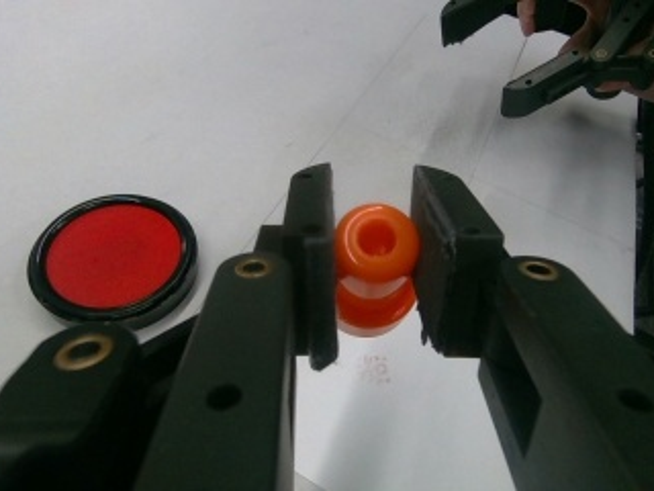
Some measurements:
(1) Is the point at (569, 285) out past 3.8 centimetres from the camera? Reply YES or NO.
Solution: YES
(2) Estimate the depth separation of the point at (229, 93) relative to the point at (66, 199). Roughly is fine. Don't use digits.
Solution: Seven centimetres
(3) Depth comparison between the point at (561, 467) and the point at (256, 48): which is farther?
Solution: The point at (256, 48)
